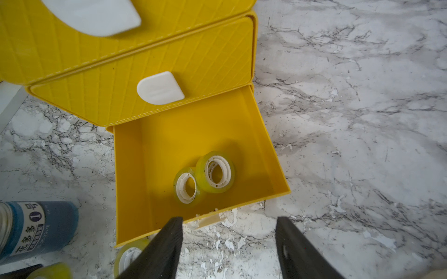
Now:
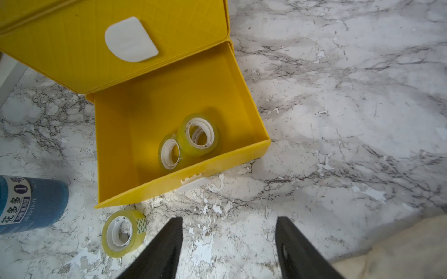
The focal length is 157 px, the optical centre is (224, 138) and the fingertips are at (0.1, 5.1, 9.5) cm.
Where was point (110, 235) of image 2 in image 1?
[122, 265]
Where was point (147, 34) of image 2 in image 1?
[177, 84]
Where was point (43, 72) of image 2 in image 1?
[71, 111]
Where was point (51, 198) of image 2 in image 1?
[62, 223]
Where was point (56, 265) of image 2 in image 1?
out of view
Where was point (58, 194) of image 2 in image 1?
[69, 219]
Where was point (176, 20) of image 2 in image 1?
[205, 71]
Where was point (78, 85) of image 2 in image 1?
[101, 120]
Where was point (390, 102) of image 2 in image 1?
[400, 147]
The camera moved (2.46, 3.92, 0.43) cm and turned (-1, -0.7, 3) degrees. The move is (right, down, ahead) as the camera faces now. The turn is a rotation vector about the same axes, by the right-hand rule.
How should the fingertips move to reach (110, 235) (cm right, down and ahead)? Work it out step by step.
Same point in image 1: (122, 265)
Lens distortion: small, but non-square pixels can throw off triangulation
Depth by eye ≈ 19.3 cm
Right of the camera ≈ -14.1 cm
Down from the camera ≈ 11.2 cm
Offset = (right, down, depth) - fingertips = (-14.1, 11.2, 19.3) - (0.1, 5.1, 9.5) = (-14.2, 6.1, 9.8) cm
Is that point where the fingertips would close? no
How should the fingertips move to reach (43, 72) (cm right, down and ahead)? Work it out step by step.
Same point in image 1: (71, 111)
Lens distortion: small
With the camera's turn undone = (71, 111) rotated by (1, 0.7, -3) degrees = (73, 116)
Shift in y = 116 - 72 = 44 px
Pixels from centre = 116 - 138 = -22 px
Depth = (focal length * move down - pixels from centre * move ahead) / shift = (157 * 3.92 - (-22) * 0.43) / 44 = (615.44 - (-9.46)) / 44 = 624.9 / 44 = 14.2 cm
Right of the camera ≈ -16.4 cm
Down from the camera ≈ -5.6 cm
Offset = (right, down, depth) - fingertips = (-16.4, -5.6, 14.2) - (0.1, 5.1, 9.5) = (-16.5, -10.7, 4.7) cm
Is that point where the fingertips would close? no
